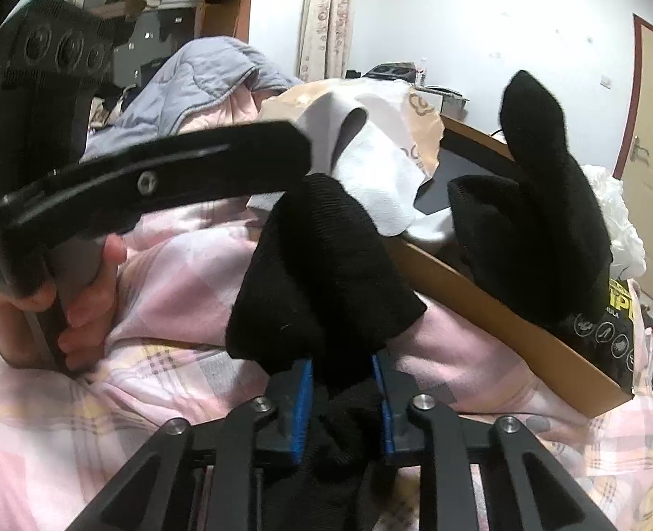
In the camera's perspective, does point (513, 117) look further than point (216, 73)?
No

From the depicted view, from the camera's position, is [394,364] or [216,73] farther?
[216,73]

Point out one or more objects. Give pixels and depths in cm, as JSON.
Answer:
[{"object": "black sock", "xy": [314, 278], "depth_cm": 9.4}]

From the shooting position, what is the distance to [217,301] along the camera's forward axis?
112 millimetres

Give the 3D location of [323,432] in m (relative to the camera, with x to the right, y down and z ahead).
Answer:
(-0.002, 0.055, 0.083)

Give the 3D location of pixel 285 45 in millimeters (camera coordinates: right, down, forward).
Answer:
(-292, -1470, 1461)

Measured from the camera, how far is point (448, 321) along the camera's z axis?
0.345ft

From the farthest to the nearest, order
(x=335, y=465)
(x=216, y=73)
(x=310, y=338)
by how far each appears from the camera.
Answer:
1. (x=216, y=73)
2. (x=310, y=338)
3. (x=335, y=465)

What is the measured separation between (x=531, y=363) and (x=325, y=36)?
7.022ft

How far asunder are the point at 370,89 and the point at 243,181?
13.2 cm

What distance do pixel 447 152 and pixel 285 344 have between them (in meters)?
0.259

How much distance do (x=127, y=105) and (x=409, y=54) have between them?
2010 millimetres

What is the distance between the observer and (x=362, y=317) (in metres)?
0.093

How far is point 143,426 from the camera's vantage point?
0.290 ft

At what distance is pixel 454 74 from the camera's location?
161.9 cm

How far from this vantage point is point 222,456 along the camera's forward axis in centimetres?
5.2

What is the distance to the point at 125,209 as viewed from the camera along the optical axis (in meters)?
0.047

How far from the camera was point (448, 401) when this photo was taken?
3.69 inches
